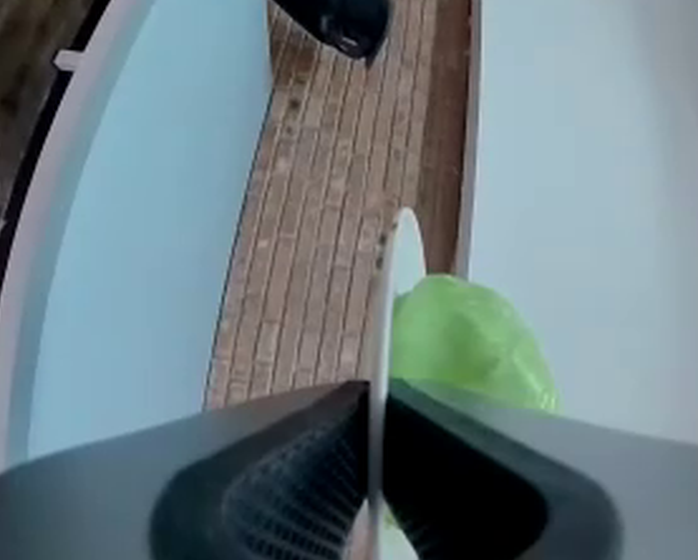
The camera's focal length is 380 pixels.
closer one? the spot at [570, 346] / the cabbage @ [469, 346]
It's the cabbage @ [469, 346].
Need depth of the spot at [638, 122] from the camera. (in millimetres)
The camera is 1142 millimetres from the spot at [638, 122].
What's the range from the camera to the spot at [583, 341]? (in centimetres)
Looks like 105.7 centimetres.
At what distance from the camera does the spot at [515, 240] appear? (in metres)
I'd say 1.037 metres.
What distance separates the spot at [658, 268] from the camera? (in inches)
Somewhere near 44.0 inches.
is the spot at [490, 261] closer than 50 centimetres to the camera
No
